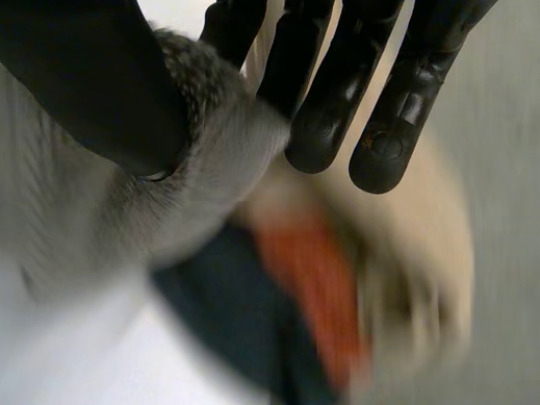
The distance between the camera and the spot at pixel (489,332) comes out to 0.79 metres.
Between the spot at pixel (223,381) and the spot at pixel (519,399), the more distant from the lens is the spot at pixel (519,399).
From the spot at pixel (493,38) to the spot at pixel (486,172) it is 0.20 metres.
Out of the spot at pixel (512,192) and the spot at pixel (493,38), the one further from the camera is the spot at pixel (512,192).
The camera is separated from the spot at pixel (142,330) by 0.23 metres.
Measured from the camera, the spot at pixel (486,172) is 0.65 metres away.
